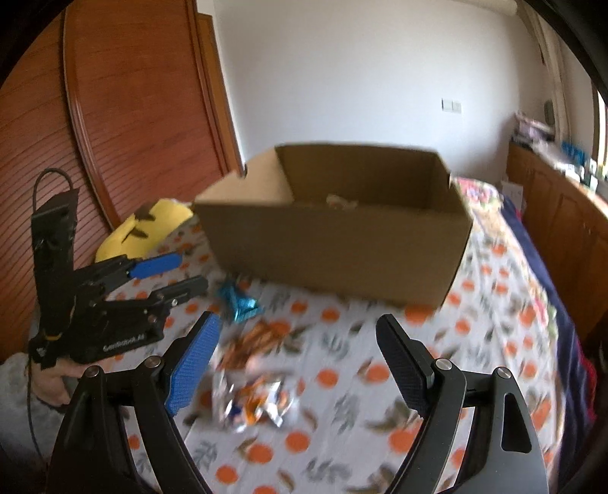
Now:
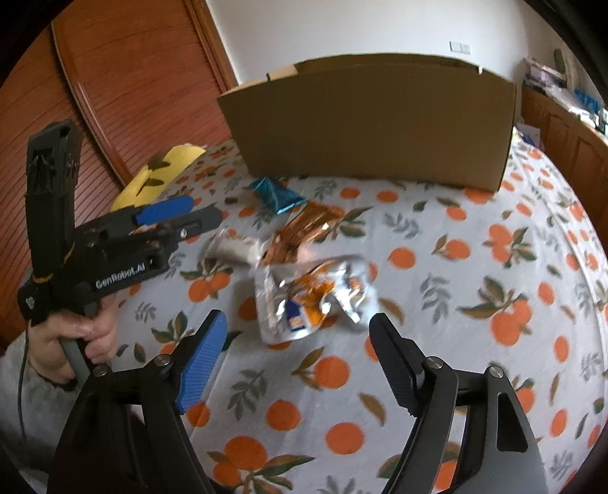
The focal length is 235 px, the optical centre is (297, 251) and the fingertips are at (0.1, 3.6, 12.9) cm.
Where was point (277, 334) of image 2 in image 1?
[224, 427]
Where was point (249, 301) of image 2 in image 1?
[208, 394]
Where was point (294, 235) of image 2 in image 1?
[246, 346]
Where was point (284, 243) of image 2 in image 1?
[237, 352]
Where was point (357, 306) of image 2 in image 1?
[283, 414]
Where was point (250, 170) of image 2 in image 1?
[219, 264]
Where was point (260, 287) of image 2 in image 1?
[216, 387]
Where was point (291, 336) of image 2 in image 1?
[233, 429]
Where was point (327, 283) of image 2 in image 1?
[261, 398]
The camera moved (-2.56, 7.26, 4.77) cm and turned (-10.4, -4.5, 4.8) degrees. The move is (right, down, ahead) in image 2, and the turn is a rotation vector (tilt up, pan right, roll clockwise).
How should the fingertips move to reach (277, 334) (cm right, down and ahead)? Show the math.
Match in image 1: (224, 427)
Lens distortion: too large to triangulate
Depth by eye ≈ 12.8 cm
Right of the camera ≈ -1.1 cm
Down from the camera ≈ 4.7 cm
Offset = (right, down, depth) - fingertips = (-1.1, 4.7, 12.8) - (0.1, 3.6, 12.9) = (-1.2, 1.1, -0.1) cm
If I closed now, would that point be between the fingertips? maybe
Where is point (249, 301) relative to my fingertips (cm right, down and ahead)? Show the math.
Match in image 1: (208, 394)
Lens distortion: too large to triangulate
Depth by eye ≈ 17.2 cm
Right of the camera ≈ -3.6 cm
Down from the camera ≈ 3.8 cm
Offset = (right, down, depth) - fingertips = (-3.6, 3.8, 17.2) - (0.1, 3.6, 12.9) = (-3.7, 0.2, 4.3) cm
If I closed now, would that point be between the fingertips? no
